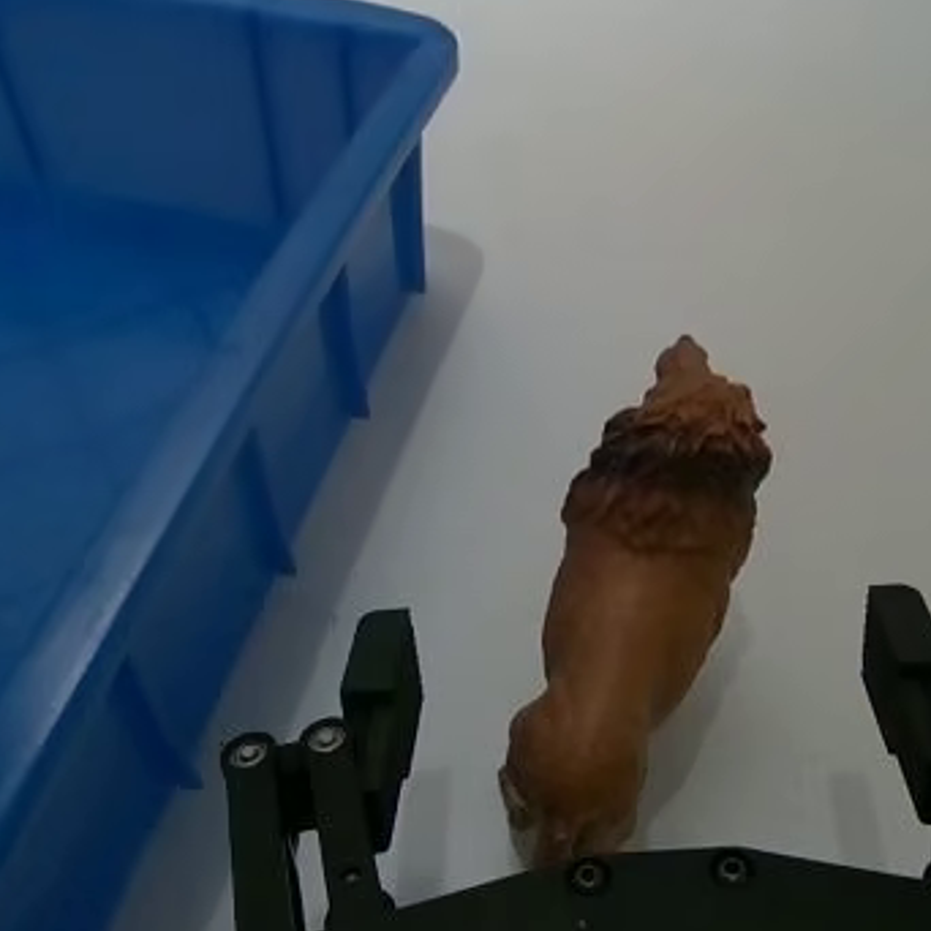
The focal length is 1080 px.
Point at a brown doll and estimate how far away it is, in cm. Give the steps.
Position in the image: (660, 504)
Opposite edges: (556, 581), (715, 638)
Apparent size = sqrt((715 - 556)**2 + (638 - 581)**2) = 169 px
Real size ~ 2.9 cm
Distance = focal length * real size / apparent size = 1080 * 2.9 / 169 = 18.5 cm
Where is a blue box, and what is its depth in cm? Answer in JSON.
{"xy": [85, 210], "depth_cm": 30.7}
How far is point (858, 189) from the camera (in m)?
0.360
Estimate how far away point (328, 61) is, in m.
0.266
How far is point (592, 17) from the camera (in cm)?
42.0
